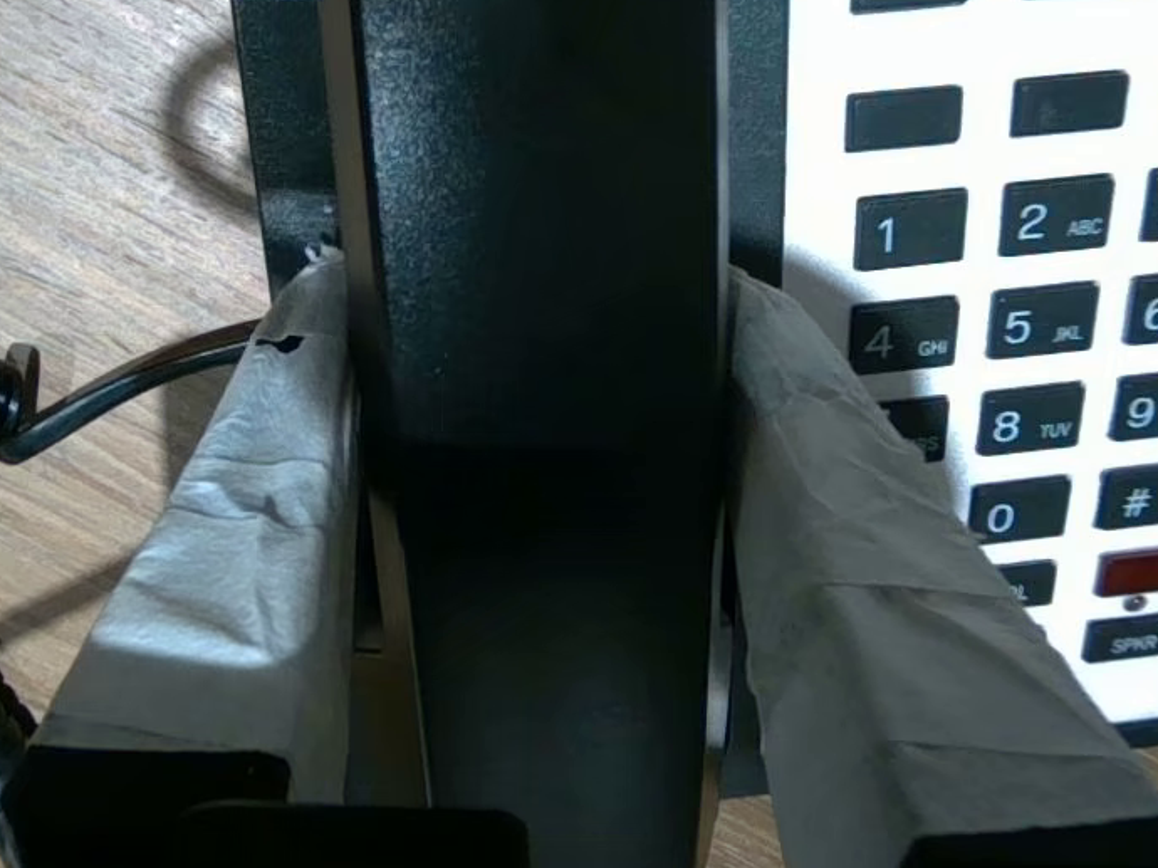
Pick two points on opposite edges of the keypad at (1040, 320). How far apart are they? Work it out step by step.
Physical size ≈ 1.5 cm
Edges: (989, 326), (1094, 314)
Size in pixels = √((1094 - 989)² + (326 - 314)²) = 106 px
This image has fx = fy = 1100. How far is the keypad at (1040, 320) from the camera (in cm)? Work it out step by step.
Distance from the camera = focal length × physical size / size in pixels = 1100 × 1.5 / 106 = 15.6 cm
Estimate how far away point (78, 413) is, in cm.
18.8
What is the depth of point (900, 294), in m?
0.155
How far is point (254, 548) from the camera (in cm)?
9.9
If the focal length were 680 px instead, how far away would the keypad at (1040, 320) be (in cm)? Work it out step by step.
Distance from the camera = focal length × physical size / size in pixels = 680 × 1.5 / 106 = 9.6 cm
